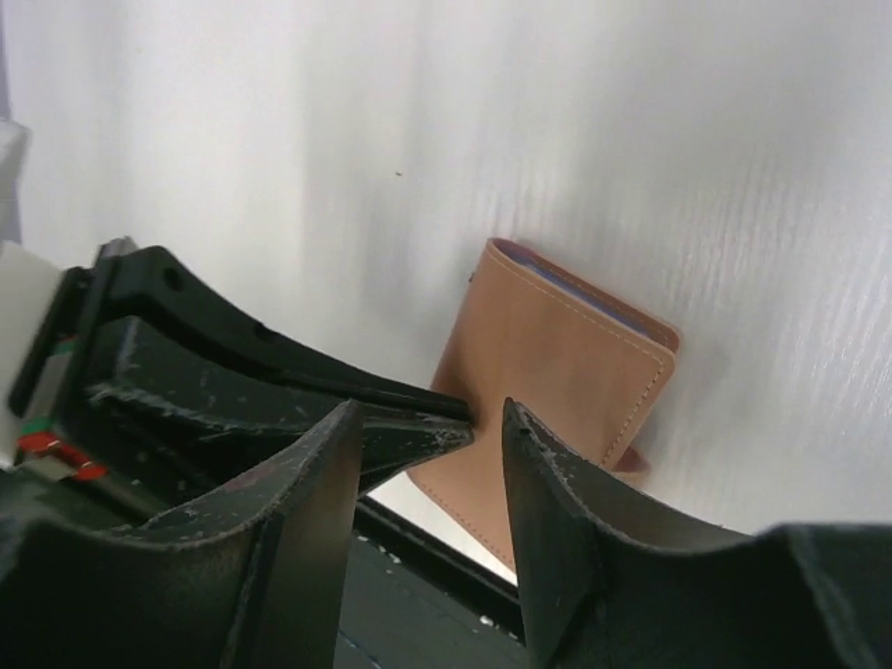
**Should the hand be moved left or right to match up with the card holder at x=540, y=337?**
right

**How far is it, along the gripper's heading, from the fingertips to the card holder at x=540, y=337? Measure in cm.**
3.5

